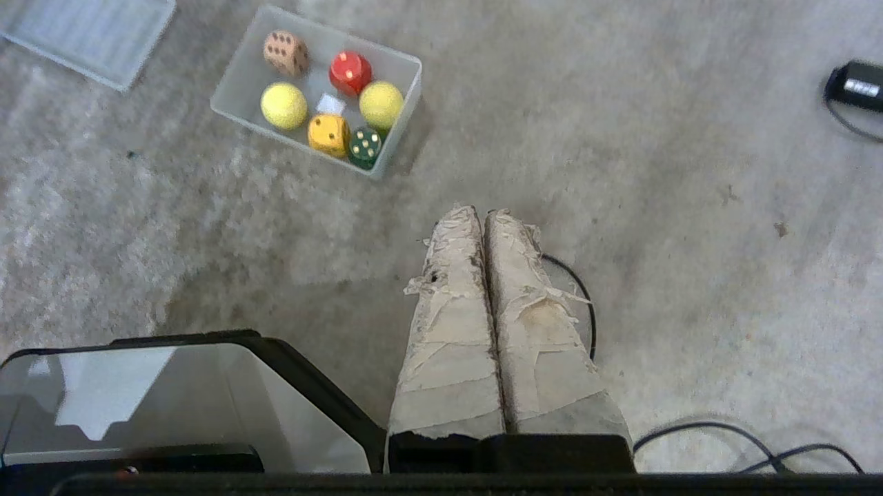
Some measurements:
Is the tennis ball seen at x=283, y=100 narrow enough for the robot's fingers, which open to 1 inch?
No
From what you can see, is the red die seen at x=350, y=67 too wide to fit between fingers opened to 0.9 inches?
Yes
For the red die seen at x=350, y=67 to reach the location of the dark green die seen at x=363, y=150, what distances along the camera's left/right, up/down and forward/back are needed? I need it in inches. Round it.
Right: 1 inch, down: 5 inches, back: 1 inch
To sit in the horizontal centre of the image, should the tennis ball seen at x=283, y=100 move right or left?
Right
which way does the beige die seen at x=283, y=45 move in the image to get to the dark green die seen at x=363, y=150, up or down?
Down
